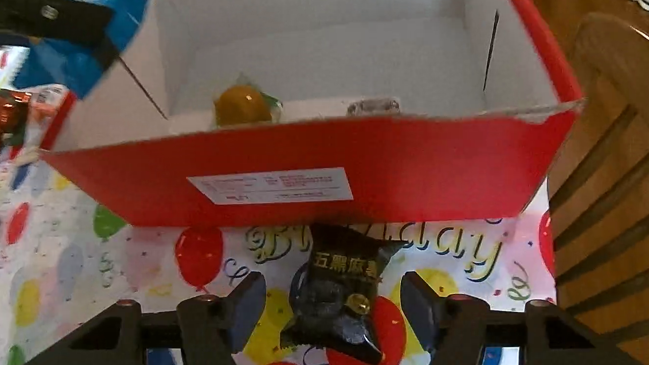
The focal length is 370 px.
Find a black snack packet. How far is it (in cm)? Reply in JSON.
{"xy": [333, 304], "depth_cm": 17.5}
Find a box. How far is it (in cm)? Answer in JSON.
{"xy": [333, 14], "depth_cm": 30.2}
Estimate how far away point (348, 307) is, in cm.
17.3
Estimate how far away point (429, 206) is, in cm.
18.9
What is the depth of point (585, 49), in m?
0.285
